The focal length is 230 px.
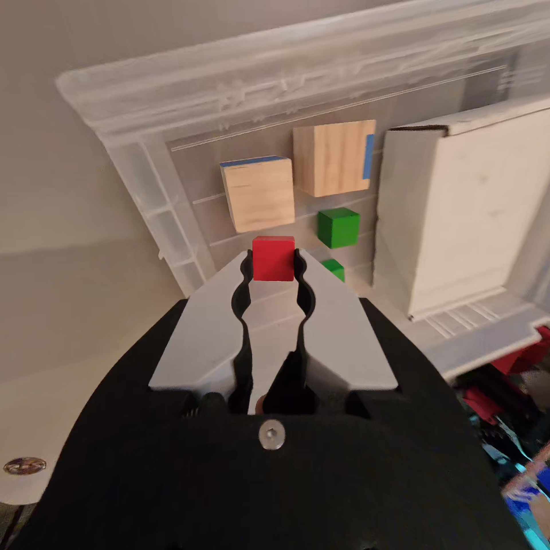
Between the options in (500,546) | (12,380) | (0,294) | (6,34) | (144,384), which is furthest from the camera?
(12,380)

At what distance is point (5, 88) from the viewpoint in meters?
0.118

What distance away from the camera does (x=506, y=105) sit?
152 mm

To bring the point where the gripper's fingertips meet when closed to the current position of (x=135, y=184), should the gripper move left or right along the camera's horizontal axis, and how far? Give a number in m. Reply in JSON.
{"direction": "left", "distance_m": 0.068}

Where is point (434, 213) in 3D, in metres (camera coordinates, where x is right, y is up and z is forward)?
(0.111, 0.043, 0.159)

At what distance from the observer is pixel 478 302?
22.5 cm

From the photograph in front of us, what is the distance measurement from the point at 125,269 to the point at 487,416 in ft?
10.967

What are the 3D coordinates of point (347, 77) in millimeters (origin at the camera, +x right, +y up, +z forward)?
(31, 86, 100)

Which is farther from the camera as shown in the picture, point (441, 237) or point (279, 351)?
point (279, 351)

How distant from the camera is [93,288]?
0.590ft

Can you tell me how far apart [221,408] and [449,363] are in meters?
0.206

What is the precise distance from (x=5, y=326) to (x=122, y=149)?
0.182m

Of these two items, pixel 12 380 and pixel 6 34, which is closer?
pixel 6 34

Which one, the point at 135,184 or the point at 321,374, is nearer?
the point at 321,374

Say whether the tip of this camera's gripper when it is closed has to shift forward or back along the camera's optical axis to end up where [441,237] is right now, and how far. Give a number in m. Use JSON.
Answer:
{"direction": "forward", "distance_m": 0.019}

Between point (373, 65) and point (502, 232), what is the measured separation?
0.176 m

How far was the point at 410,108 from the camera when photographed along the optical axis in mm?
174

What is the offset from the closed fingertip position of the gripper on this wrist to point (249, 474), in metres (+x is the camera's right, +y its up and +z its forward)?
(-0.005, -0.053, -0.109)

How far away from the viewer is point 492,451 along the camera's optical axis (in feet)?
8.416

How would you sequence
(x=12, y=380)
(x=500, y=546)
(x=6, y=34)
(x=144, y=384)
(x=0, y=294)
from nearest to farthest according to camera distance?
(x=500, y=546) < (x=144, y=384) < (x=6, y=34) < (x=0, y=294) < (x=12, y=380)

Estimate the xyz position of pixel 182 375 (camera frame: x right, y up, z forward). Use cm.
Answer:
(-2.6, -2.8, 6.5)

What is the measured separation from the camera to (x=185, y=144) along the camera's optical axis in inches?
5.89

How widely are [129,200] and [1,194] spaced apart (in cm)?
6.7

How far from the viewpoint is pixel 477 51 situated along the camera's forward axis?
11.8cm

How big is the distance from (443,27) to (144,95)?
10.0 cm

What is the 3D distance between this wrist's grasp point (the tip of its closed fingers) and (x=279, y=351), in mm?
156

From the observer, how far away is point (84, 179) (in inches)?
5.70
